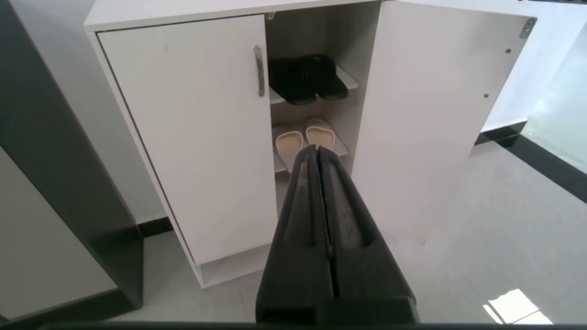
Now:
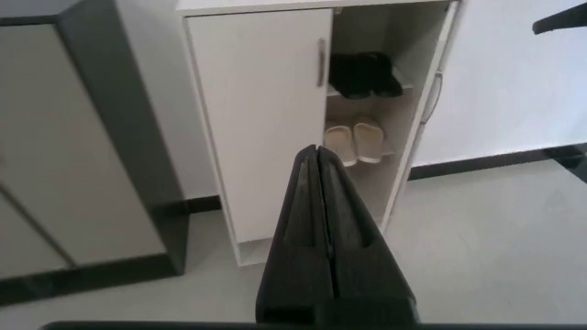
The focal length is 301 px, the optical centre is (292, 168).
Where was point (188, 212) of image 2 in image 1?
[141, 236]
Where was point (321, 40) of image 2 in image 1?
[257, 48]
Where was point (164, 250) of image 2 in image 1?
[115, 286]
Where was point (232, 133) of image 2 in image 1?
[172, 153]
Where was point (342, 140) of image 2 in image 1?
[295, 145]
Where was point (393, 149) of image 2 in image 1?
[347, 149]
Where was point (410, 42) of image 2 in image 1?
[350, 42]
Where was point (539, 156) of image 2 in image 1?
[481, 139]
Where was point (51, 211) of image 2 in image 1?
out of view
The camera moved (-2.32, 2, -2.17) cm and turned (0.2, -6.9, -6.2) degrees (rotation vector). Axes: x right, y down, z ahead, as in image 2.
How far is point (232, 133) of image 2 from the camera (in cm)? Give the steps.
Match in image 1: (172, 153)
Lens distortion: small
With the camera's turn undone = (172, 153) rotated by (-0.2, 6.9, 6.2) degrees = (214, 144)
Disparity in x = 214 − 232 = -18 px
Pixels from centre = 214 − 292 = -78 px
Depth = (focal length × move right − pixels from centre × move ahead) ÷ disparity = (301 × (-2.32) − (-78) × (-2.17)) ÷ (-18) = (-698.32 − 169.26) ÷ (-18) = -867.58 ÷ (-18) = 48.2 cm
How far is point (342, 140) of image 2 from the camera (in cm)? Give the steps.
Match in image 1: (295, 145)
Lens distortion: small
With the camera's turn undone = (295, 145) rotated by (-0.2, 6.9, 6.2) degrees = (334, 148)
Disparity in x = 334 − 342 = -8 px, too small to triangulate
Depth ≈ 66.5 cm
